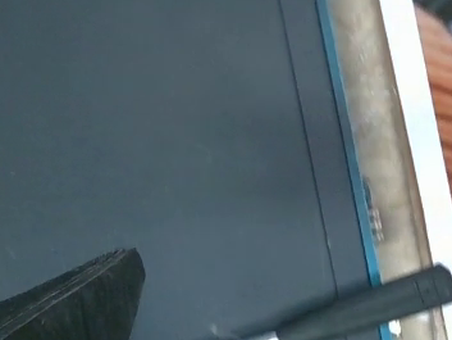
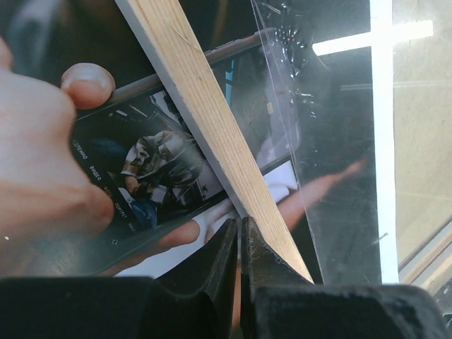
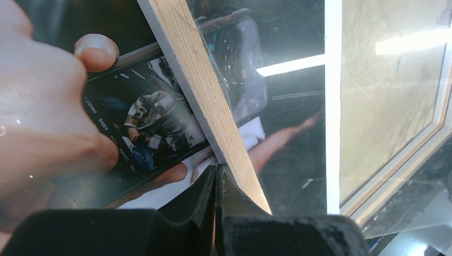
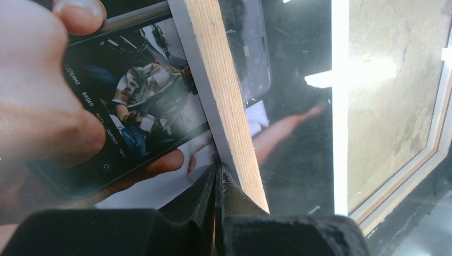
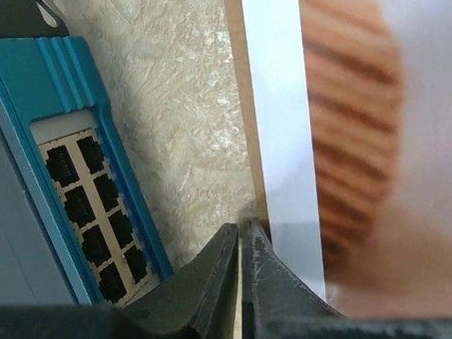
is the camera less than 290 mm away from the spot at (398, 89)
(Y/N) Y.
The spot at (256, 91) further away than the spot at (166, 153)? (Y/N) N.
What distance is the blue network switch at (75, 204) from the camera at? 140 mm.
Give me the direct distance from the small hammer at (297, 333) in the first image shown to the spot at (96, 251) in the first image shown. 100 mm.
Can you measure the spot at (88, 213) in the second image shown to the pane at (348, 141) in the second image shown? 151 mm.
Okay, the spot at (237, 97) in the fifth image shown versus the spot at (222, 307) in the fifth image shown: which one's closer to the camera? The spot at (222, 307) in the fifth image shown.
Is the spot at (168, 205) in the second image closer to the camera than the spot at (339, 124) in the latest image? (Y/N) N.
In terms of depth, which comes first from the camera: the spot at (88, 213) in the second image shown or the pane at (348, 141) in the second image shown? The spot at (88, 213) in the second image shown.
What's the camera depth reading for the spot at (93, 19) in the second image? 116 mm.
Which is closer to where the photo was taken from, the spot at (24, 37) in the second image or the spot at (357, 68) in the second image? The spot at (24, 37) in the second image.
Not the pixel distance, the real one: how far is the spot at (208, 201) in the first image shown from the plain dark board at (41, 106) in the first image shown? 88 mm.
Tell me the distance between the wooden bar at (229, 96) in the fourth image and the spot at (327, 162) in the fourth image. 138 mm.
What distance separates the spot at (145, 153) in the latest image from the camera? 160 mm.
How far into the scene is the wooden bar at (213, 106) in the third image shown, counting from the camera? 135 mm.
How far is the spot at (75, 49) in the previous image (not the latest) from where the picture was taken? 96 mm.
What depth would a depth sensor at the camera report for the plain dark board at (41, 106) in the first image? 271 mm.
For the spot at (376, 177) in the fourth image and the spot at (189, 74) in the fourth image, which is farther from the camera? The spot at (376, 177) in the fourth image.
